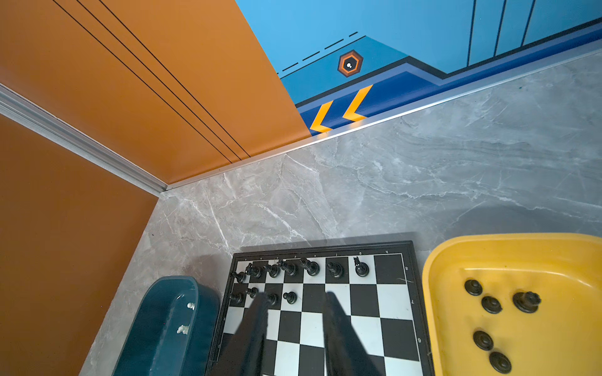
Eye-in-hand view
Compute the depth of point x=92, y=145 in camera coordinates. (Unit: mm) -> 631 mm
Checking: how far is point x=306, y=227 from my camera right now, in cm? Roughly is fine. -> 40 cm
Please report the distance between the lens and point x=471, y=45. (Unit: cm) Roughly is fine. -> 36 cm
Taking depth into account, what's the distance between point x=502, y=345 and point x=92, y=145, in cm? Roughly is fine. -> 95 cm
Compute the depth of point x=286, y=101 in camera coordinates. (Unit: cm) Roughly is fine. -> 47 cm
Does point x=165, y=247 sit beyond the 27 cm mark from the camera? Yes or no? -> Yes
